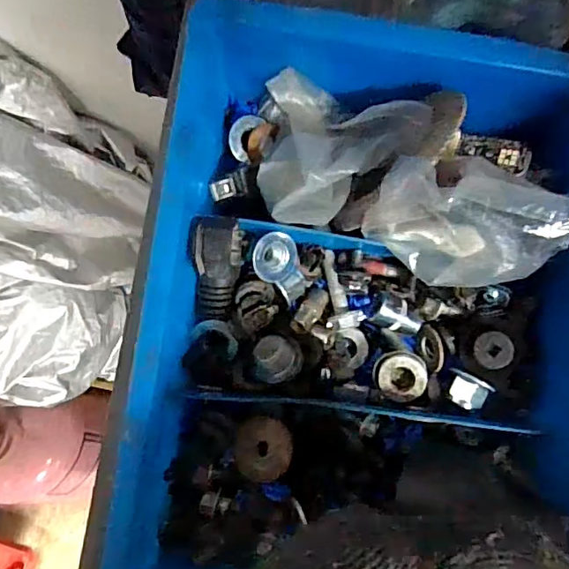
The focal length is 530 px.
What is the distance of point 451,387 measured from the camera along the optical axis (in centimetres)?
25.9

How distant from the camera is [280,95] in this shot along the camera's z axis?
0.270m

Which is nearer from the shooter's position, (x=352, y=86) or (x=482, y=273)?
(x=482, y=273)

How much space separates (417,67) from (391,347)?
0.146 meters

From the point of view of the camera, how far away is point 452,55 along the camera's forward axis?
26.5 centimetres

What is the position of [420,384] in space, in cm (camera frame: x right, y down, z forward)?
(6.8, 5.0, 25.8)

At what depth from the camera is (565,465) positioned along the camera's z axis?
22.7 cm

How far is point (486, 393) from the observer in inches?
10.03

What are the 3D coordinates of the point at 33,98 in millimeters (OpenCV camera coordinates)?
(-332, -247, 740)

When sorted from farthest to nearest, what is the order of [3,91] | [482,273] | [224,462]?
[3,91], [224,462], [482,273]

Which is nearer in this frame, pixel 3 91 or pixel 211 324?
pixel 211 324

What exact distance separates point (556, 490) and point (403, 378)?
85 millimetres

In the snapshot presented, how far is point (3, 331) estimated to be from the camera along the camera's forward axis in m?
0.876

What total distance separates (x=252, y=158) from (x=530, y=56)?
0.480 feet

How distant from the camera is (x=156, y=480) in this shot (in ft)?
0.780

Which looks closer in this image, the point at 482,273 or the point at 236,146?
the point at 482,273

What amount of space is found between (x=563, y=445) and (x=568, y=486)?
0.057 ft

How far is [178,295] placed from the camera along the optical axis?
0.246m

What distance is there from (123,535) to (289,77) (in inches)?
8.72

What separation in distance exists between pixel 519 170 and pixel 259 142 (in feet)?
0.434

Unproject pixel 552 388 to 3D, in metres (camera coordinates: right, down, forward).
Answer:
(0.128, 0.050, 0.243)

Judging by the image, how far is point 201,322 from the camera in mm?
275

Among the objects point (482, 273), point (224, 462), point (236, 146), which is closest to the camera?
point (482, 273)
